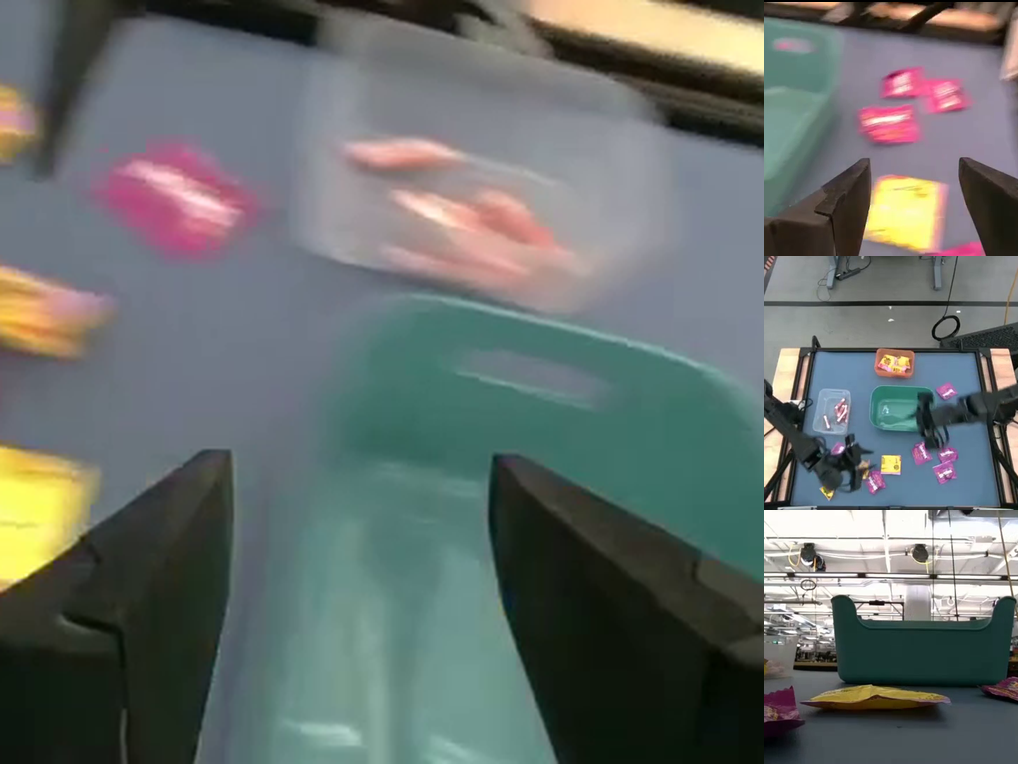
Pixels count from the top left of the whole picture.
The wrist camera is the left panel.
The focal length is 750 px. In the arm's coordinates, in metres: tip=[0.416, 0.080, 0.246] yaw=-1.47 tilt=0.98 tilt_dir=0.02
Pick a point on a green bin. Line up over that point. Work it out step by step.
Green bin: at (619, 446)
Going straight down, the gripper lands at: (255, 739)
Error right in the picture ≈ 0.156 m
Error up in the picture ≈ 0.112 m
Picture right, in the arm's axes = (cos(yaw), sin(yaw)) = (cos(-1.47), sin(-1.47)) = (0.101, -0.995)
Picture up, in the arm's axes = (-sin(yaw), cos(yaw)) = (0.995, 0.101)
Move = error right · picture right + error up · picture up = 0.156 · (0.101, -0.995) + 0.112 · (0.995, 0.101) = (0.127, -0.144) m
Target = tip + move = (0.416, 0.080) + (0.127, -0.144) = (0.543, -0.064) m
Length of the move = √(0.127² + (-0.144)²) = 0.192 m
Lined up before the move (within 0.02 m)? 0.192 ≥ 0.02, so no
